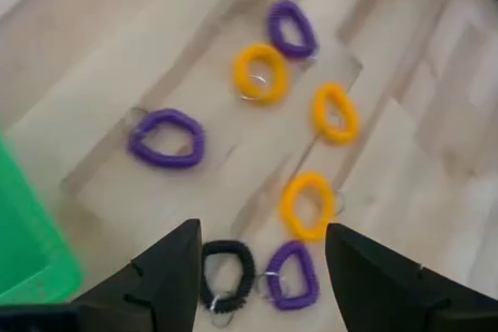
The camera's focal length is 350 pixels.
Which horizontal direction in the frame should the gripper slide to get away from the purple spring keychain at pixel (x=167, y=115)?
right
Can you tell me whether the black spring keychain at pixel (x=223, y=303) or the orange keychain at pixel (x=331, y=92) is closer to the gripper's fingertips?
the black spring keychain
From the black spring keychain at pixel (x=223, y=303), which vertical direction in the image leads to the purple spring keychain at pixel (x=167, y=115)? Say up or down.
up
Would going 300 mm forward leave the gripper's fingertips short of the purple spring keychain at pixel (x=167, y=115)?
no
